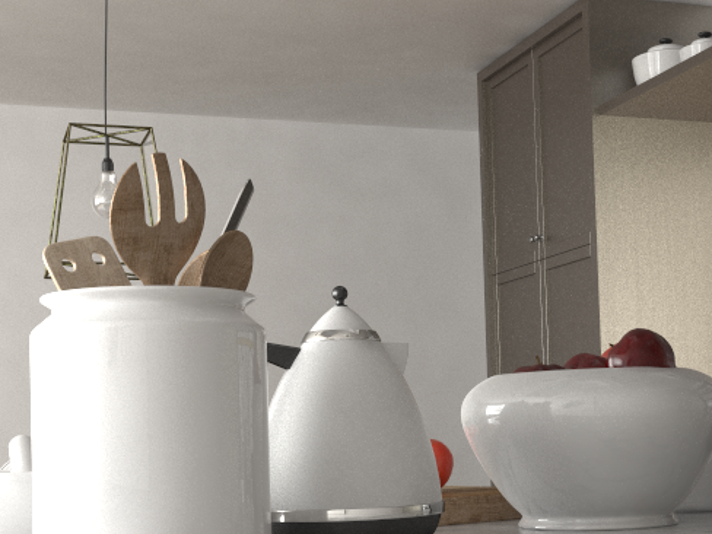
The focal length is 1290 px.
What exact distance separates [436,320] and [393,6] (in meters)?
2.15

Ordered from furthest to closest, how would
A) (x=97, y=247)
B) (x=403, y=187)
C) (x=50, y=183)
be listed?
(x=403, y=187)
(x=50, y=183)
(x=97, y=247)

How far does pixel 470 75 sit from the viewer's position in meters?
5.69

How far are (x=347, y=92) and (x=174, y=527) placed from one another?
5146 mm

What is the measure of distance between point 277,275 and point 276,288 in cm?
6

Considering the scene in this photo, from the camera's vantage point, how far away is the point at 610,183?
15.0 ft

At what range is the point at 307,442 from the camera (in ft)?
3.60

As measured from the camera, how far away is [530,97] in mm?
5164

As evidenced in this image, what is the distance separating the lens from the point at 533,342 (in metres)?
5.11

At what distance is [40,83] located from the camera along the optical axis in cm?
574

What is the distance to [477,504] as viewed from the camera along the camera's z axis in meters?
1.39

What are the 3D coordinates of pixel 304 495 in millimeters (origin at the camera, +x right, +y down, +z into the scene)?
(-44, 192, 1084)

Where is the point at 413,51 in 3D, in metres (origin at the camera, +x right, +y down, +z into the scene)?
(0.24, -0.87, 5.34)

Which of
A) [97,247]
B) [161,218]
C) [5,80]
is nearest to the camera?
[161,218]

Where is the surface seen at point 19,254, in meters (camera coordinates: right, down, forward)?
(-1.51, -0.05, 6.00)

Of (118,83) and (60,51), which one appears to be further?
(118,83)

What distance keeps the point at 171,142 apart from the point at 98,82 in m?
0.62

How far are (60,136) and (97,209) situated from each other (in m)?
2.83

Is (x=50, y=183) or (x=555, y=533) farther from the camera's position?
(x=50, y=183)

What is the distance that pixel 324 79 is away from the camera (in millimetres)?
5731

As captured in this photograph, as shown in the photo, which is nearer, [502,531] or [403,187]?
[502,531]

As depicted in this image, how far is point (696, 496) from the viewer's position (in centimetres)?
142

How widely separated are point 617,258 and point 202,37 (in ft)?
5.99
